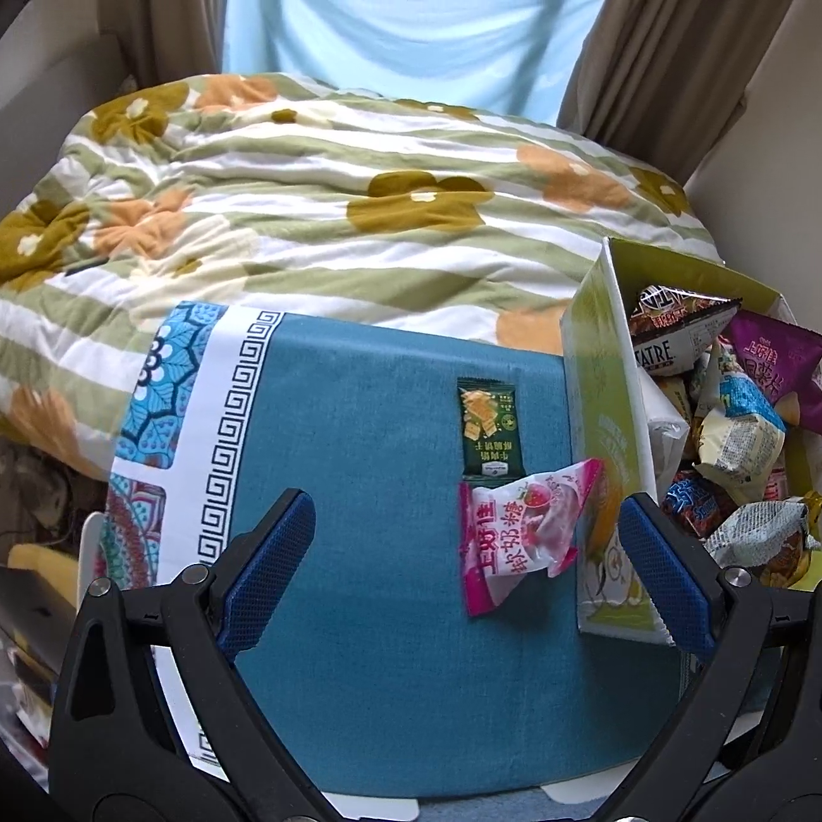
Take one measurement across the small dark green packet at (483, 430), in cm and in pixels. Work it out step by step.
Actual size ≈ 5.0 cm
Edge pixels: (462, 432), (518, 429)
Size in the image = √((518 − 462)² + (432 − 429)²) = 56 px
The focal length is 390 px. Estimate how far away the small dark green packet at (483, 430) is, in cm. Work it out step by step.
Distance = focal length × actual size ÷ size in the image = 390 × 5.0 ÷ 56 = 34.8 cm
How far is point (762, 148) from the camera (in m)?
0.76
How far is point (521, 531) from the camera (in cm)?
27.1
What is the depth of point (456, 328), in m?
0.60
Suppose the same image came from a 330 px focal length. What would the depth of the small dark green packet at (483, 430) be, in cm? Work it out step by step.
Distance = focal length × actual size ÷ size in the image = 330 × 5.0 ÷ 56 = 29.5 cm
